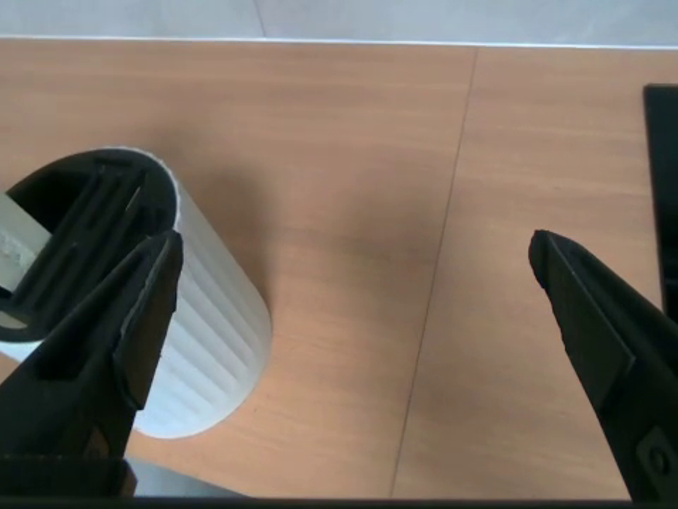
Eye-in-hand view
Question: For this image, determine the depth of the point at (58,296). I need it in centimeters. No need to be exact. Use a full sentence.
Answer: The range from the camera to the point at (58,296) is 25 centimetres.

Question: Compared with the point at (71,202), is the point at (290,413) closer to the camera? (yes/no)
Answer: No

Question: How far are the point at (71,202) and the point at (486,23) from each other, in centimeters? No need to be exact. Use a full sentence.
Answer: The vector from the point at (71,202) to the point at (486,23) has a length of 52 centimetres.

